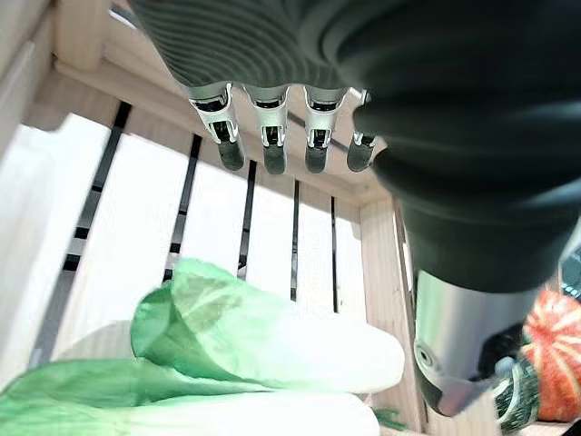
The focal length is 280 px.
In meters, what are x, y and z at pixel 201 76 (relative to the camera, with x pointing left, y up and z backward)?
(0.030, 0.049, -0.089)

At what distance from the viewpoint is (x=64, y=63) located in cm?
26.1

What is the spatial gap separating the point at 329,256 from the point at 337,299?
67mm

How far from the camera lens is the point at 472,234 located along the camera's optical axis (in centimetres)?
6.5

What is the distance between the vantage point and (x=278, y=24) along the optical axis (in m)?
0.06

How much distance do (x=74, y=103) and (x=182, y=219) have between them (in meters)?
0.14

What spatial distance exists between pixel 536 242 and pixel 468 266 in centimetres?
1.4

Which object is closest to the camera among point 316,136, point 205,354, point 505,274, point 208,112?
point 505,274

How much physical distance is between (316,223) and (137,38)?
1.006 feet

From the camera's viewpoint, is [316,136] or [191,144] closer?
[316,136]

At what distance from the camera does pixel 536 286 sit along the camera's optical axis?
68 millimetres

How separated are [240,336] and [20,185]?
214 mm

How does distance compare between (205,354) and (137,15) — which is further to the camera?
(205,354)

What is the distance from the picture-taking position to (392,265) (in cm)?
45.9

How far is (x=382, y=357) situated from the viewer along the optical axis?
0.35 meters

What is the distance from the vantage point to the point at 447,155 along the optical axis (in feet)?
0.19

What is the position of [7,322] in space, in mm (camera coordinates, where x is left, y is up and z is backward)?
(205, -62, -200)

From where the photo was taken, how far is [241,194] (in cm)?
37.1

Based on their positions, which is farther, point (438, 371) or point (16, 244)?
point (16, 244)

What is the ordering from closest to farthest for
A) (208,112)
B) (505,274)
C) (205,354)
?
1. (505,274)
2. (208,112)
3. (205,354)

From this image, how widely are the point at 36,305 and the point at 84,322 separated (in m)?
0.04

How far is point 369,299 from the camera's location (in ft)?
1.55

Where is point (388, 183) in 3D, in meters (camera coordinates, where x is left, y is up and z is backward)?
(-0.023, 0.013, -0.072)
